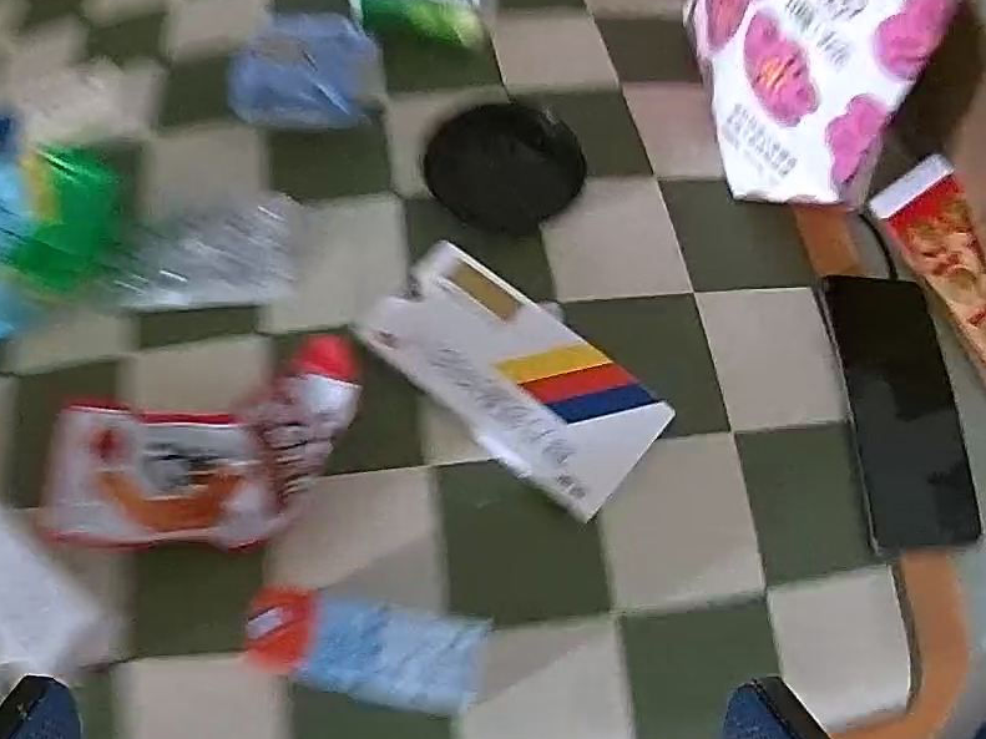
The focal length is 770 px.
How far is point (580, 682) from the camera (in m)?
0.319
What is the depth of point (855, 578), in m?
0.324
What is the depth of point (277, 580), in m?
0.341
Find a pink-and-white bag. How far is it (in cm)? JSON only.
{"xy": [820, 4], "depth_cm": 27.7}
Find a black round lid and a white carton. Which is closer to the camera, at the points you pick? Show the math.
Black round lid: pixel (505, 166), depth ≈ 40.4 cm
White carton: pixel (515, 396), depth ≈ 36.1 cm
Comparison: 36.1 < 40.4
Closer to the camera: white carton
